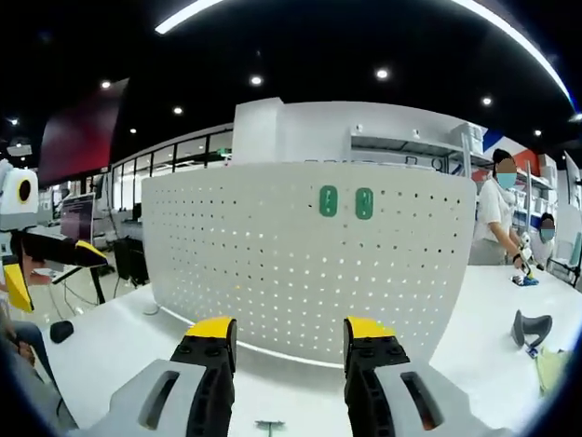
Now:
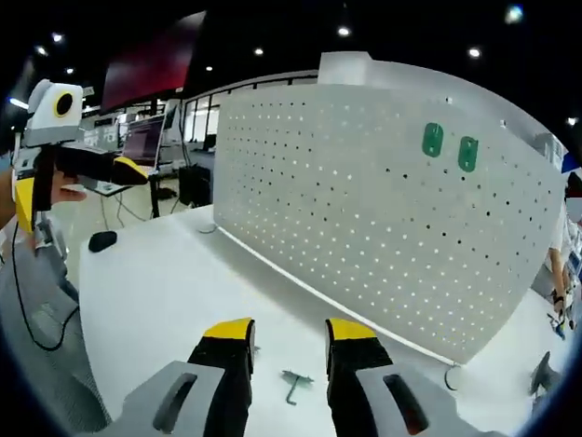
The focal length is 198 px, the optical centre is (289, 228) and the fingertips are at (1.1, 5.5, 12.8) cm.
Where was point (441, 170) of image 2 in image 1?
[341, 226]
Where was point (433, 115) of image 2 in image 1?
[326, 178]
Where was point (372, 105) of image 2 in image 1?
[270, 181]
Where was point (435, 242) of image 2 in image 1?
[352, 287]
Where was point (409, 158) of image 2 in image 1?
[309, 223]
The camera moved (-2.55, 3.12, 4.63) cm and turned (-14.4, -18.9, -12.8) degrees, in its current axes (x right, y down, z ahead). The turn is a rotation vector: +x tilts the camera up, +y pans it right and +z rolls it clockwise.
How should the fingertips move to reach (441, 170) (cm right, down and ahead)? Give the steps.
Match in image 1: (341, 226)
Lens distortion: too large to triangulate
Depth ≈ 18.4 cm
Right of the camera ≈ 19.0 cm
Down from the camera ≈ -7.3 cm
Offset = (right, down, depth) − fingertips = (19.0, -7.3, 18.4) − (1.1, 5.5, 12.8) = (17.9, -12.8, 5.6) cm
If I closed now, would that point be between the fingertips? no
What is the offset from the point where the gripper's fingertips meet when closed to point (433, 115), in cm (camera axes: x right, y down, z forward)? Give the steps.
Match in image 1: (326, 178)
Lens distortion: too large to triangulate
Depth ≈ 16.7 cm
Right of the camera ≈ 18.1 cm
Down from the camera ≈ -14.4 cm
Offset = (right, down, depth) − fingertips = (18.1, -14.4, 16.7) − (1.1, 5.5, 12.8) = (17.0, -19.9, 3.9) cm
If I closed now, would that point be between the fingertips? no
